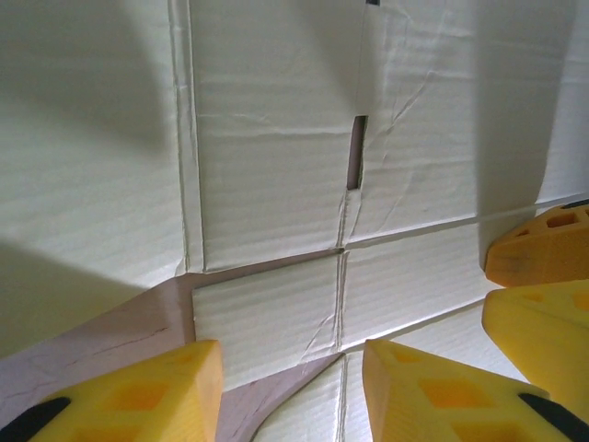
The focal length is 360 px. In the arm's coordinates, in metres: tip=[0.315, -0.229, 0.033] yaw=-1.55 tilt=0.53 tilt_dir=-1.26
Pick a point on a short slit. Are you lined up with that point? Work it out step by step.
Short slit: at (354, 153)
Where the gripper would land: (268, 332)
Offset right in the image ≈ 0.026 m
Offset up in the image ≈ 0.049 m
Image right, in the arm's axes = (cos(yaw), sin(yaw)) = (cos(-1.55), sin(-1.55)) = (0.021, -1.000)
Image up, in the arm's axes = (-sin(yaw), cos(yaw)) = (1.000, 0.021)
Move = offset right × image right + offset up × image up = 0.026 × (0.021, -1.000) + 0.049 × (1.000, 0.021) = (0.050, -0.025) m
Target = tip + move = (0.315, -0.229) + (0.050, -0.025) = (0.365, -0.254) m
Length of the move = √(0.050² + (-0.025)²) = 0.056 m
Lined up (within 0.02 m)? 0.056 ≥ 0.02, so no
